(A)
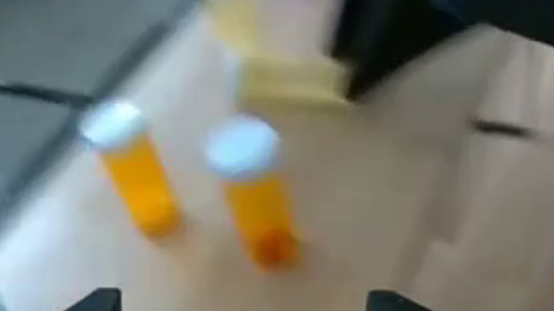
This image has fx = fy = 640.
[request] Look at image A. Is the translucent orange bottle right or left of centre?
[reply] left
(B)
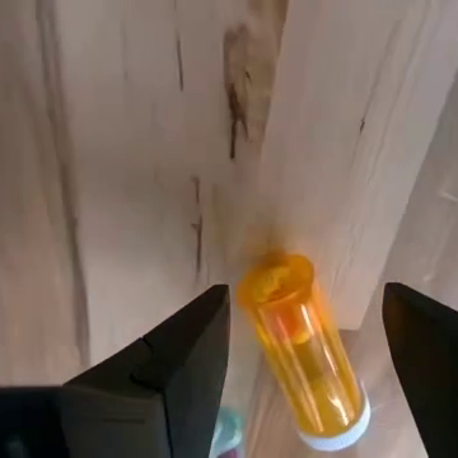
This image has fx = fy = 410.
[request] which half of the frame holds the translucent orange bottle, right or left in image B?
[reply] right
